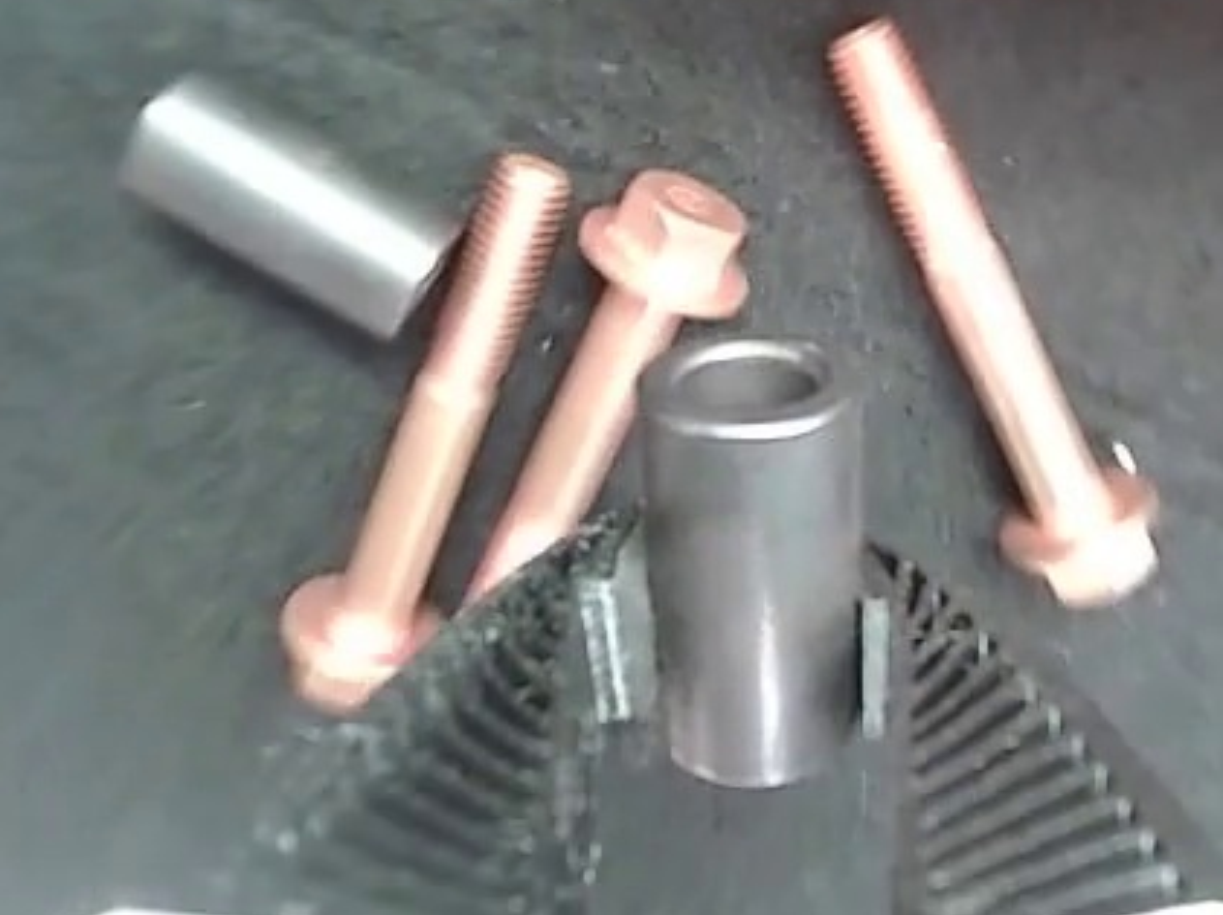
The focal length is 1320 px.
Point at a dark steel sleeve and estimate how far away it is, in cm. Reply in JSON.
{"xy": [745, 553], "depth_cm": 11.8}
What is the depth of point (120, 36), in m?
0.163
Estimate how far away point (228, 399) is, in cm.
18.0
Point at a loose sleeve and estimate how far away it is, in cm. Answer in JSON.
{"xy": [280, 201], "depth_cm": 15.3}
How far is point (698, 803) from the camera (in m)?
0.202
